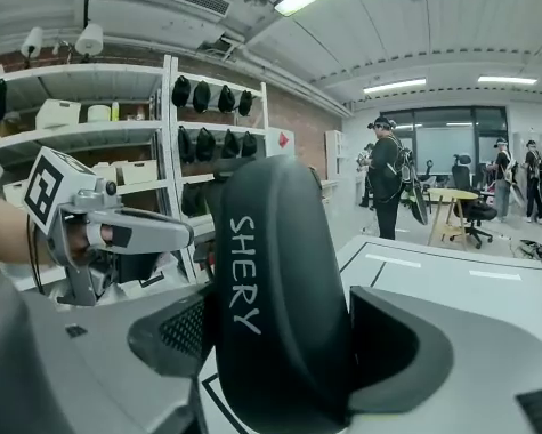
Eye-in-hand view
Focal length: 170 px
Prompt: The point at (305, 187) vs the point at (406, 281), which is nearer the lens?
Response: the point at (305, 187)

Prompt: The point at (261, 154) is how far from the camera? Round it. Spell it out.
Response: one hundred seventy-nine centimetres

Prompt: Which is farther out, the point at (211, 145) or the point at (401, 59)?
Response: the point at (401, 59)

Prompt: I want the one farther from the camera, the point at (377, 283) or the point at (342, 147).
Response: the point at (342, 147)

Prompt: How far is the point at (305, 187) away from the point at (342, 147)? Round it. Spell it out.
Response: four hundred forty-eight centimetres

